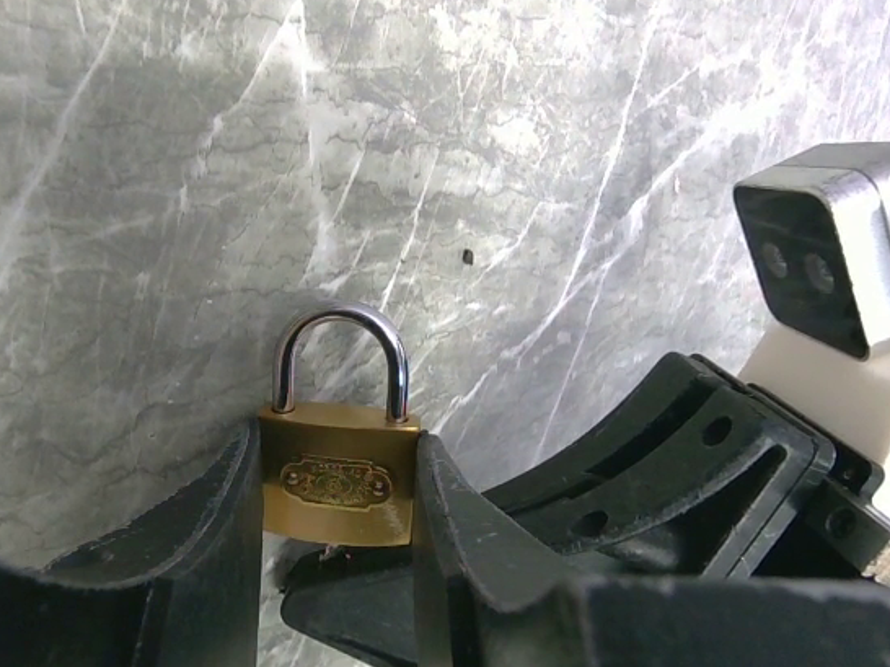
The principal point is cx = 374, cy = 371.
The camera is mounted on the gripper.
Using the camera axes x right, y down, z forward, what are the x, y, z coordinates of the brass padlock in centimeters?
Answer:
-0.8, 2.1, 14.6
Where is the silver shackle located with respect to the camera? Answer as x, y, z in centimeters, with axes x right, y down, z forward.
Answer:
-0.4, -1.3, 14.4
